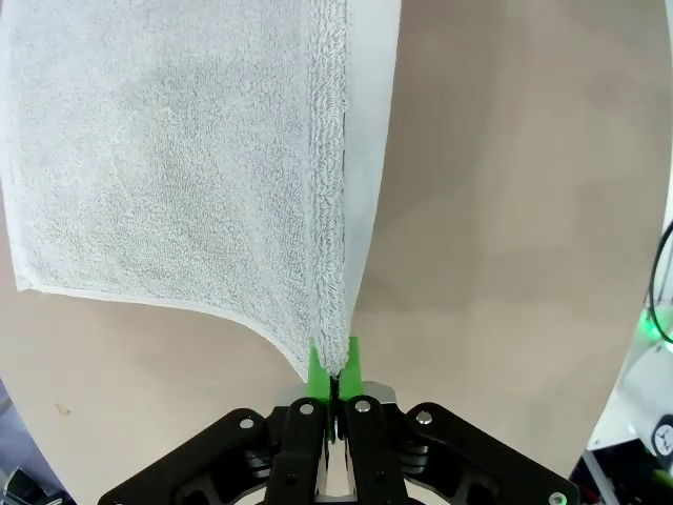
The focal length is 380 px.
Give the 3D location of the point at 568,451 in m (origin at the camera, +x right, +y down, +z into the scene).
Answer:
(0.204, 0.169, 0.260)

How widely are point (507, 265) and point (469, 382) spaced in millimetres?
85

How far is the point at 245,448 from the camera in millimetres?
93

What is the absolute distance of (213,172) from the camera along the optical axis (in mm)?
191

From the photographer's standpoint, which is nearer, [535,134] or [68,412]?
[535,134]

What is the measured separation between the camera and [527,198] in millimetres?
194

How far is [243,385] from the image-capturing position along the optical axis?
0.252 m

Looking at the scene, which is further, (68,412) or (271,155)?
(68,412)

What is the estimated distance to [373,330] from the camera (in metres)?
0.229

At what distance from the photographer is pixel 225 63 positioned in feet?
0.563

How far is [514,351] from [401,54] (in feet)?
0.635

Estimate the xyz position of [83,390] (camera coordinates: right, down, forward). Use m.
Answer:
(-0.226, 0.118, 0.276)

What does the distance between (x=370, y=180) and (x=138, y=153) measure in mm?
144

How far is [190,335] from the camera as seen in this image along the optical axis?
0.790 ft

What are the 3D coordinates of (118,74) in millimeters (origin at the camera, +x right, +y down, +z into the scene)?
(-124, -106, 175)

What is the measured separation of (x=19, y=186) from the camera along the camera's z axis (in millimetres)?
200

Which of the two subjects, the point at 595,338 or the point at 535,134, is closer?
the point at 535,134

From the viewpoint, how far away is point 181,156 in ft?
0.624

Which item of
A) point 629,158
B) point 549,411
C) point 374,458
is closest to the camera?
point 374,458

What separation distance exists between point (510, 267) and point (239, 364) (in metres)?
0.184

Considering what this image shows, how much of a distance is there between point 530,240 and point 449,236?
0.164 feet

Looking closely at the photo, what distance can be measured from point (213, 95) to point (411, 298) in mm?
157

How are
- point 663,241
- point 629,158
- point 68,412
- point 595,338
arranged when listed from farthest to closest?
1. point 663,241
2. point 68,412
3. point 595,338
4. point 629,158
